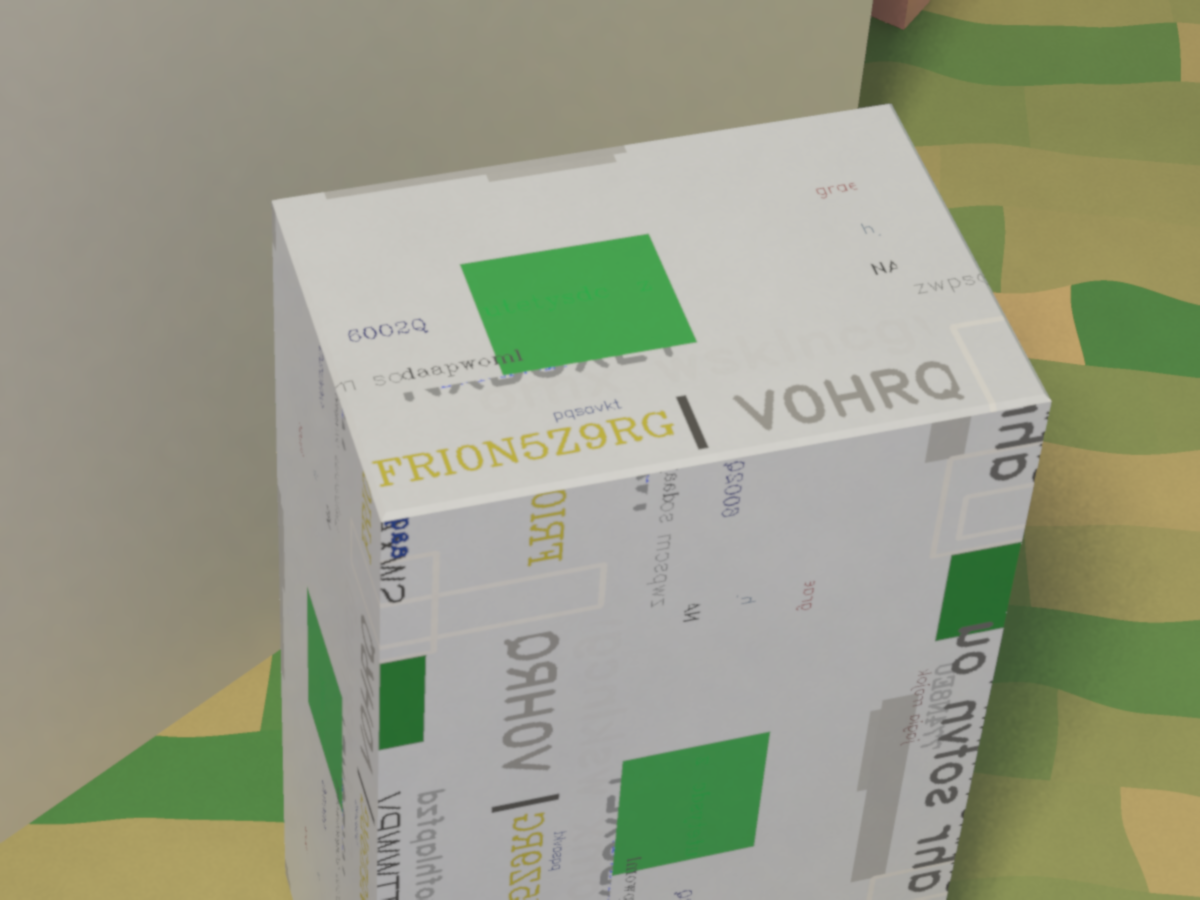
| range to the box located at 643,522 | 45.2 centimetres. |
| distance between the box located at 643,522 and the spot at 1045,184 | 29.7 centimetres. |
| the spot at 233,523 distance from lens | 59.1 centimetres. |
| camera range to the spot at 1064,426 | 67.7 centimetres. |
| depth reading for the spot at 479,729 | 47.3 centimetres. |
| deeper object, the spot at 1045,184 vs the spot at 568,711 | The spot at 1045,184. |
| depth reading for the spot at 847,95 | 67.0 centimetres. |
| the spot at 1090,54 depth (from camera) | 75.8 centimetres. |
